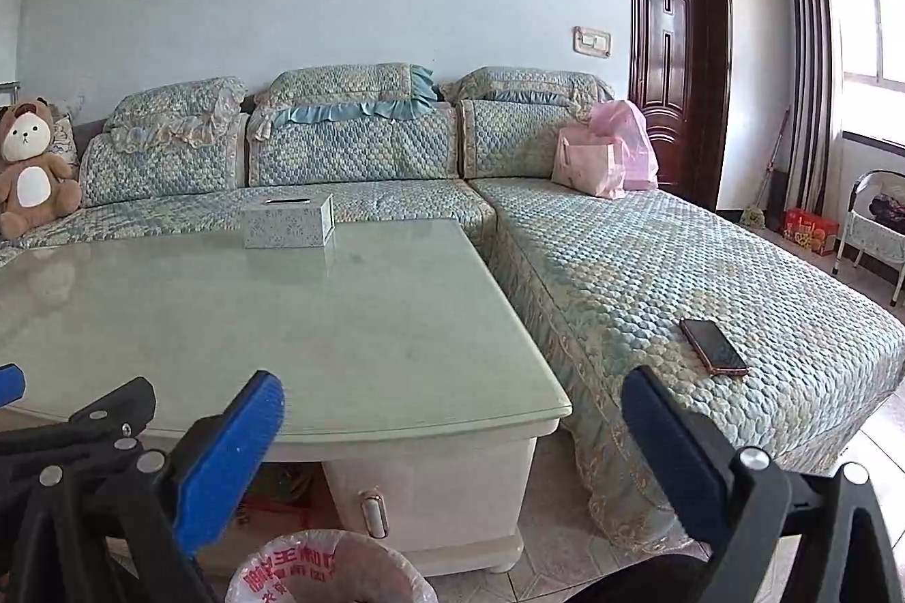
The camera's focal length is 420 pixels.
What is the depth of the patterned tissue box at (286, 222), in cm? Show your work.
Actual size ≈ 10.3 cm
Edge pixels: (285, 198), (288, 247)
Apparent size = sqrt((288 - 285)^2 + (247 - 198)^2) = 49 px
Depth = focal length * actual size / apparent size = 420 * 10.3 / 49 = 88.3 cm
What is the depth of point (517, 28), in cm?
202.0
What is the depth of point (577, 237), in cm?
108.8
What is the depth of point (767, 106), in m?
2.520
